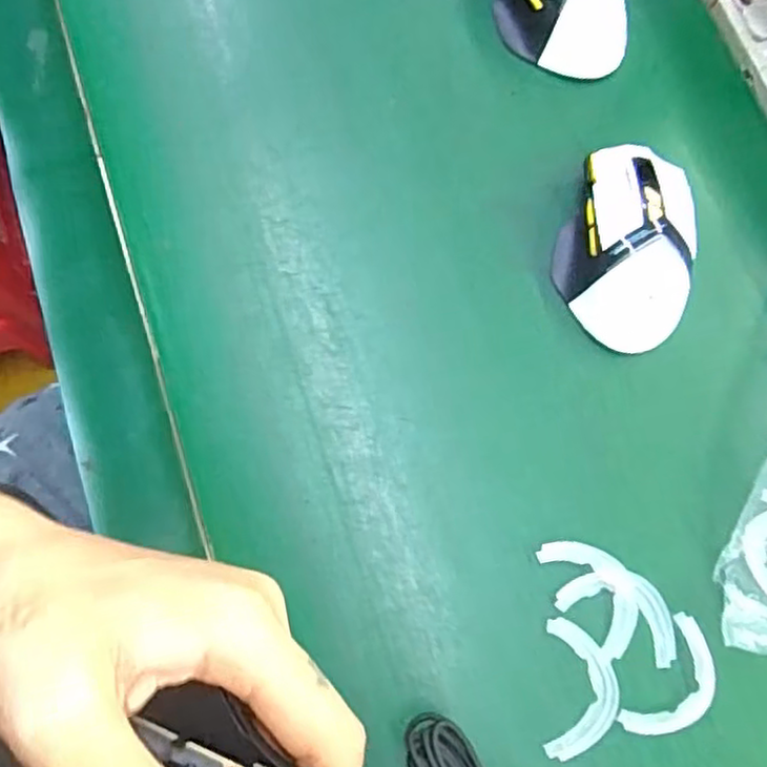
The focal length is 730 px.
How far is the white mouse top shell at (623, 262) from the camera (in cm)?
41.1
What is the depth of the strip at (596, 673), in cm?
36.0
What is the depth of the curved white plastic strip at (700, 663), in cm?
36.1
